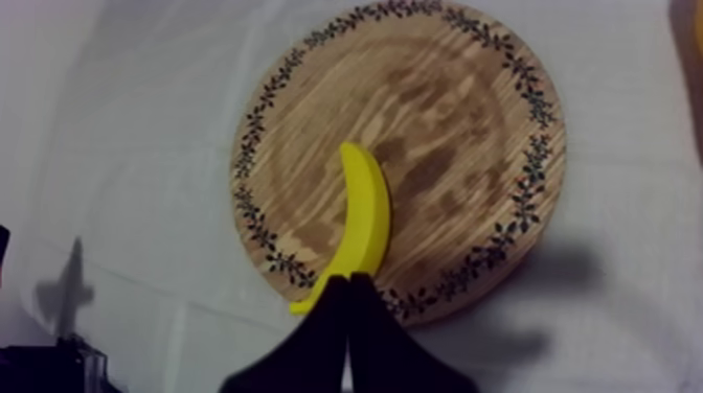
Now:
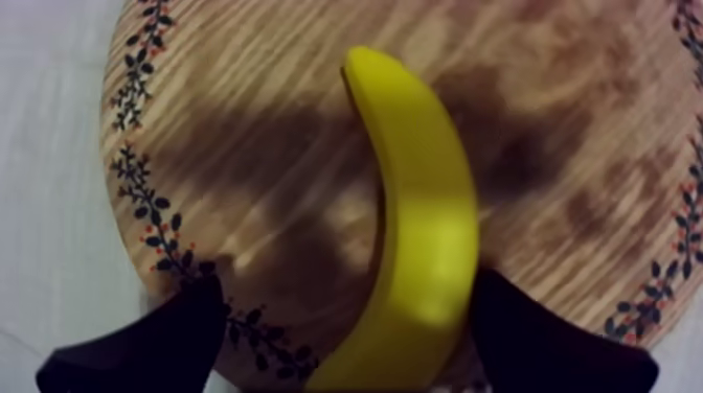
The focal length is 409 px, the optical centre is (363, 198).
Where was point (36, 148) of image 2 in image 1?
[193, 190]
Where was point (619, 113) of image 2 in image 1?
[474, 147]
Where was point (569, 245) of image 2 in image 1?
[442, 218]
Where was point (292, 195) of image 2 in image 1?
[313, 203]
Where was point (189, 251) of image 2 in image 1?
[267, 230]
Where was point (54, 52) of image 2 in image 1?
[204, 143]
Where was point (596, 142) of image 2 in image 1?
[458, 164]
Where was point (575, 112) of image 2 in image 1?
[446, 151]
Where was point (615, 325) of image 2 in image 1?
[471, 260]
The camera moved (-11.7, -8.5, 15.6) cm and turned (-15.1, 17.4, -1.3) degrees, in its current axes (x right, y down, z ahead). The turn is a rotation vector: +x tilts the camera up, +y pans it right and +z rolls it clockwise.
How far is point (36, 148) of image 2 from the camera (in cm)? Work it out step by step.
Same point in image 1: (193, 190)
Lens distortion: too large to triangulate
Depth by eye ~ 17.0 cm
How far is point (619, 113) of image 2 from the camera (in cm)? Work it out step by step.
Same point in image 1: (474, 147)
Lens distortion: too large to triangulate
Depth by eye ~ 15.0 cm
